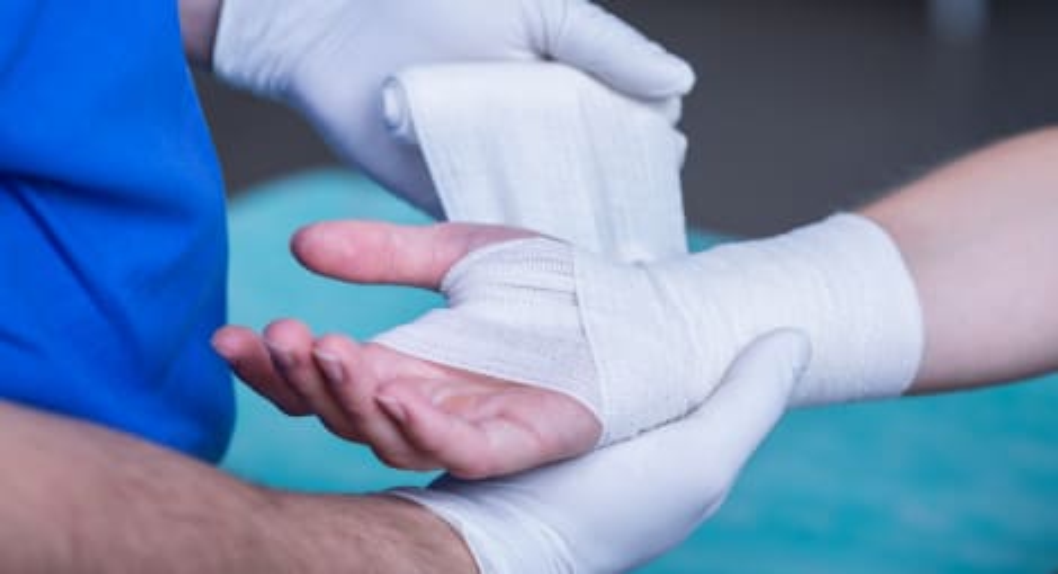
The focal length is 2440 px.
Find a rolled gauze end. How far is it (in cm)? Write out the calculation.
Location: (548, 154)
Opposite edges: (383, 93), (680, 203)
Apparent size = √((680 - 383)² + (203 - 93)²) = 317 px
Actual size ≈ 10.0 cm
Depth = focal length × actual size / apparent size = 2440 × 10.0 / 317 = 77.0 cm
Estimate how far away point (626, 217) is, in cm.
77.5
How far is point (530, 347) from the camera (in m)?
0.671
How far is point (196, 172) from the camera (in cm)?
70.3
